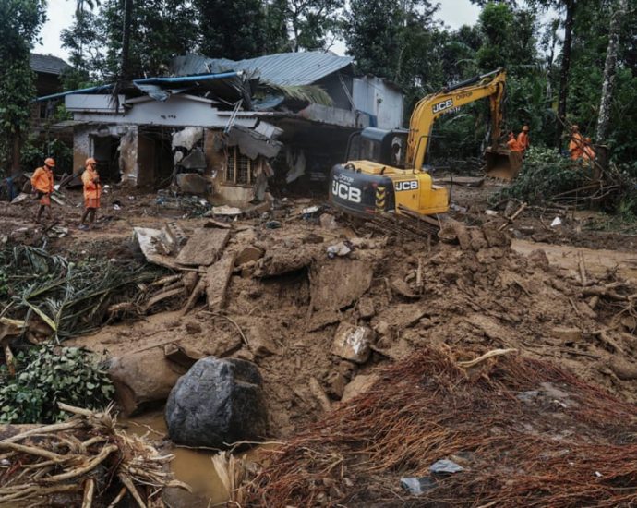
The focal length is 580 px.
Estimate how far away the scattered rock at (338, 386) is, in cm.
633.6
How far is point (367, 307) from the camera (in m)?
7.031
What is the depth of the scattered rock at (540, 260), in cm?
816.8
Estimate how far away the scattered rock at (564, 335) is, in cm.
671.9
